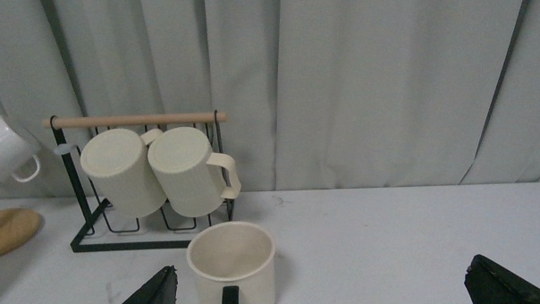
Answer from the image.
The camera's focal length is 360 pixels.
Operator: Horizontal alignment with the cup at (231,255) requires moving which way, left or right?
Robot: Left.
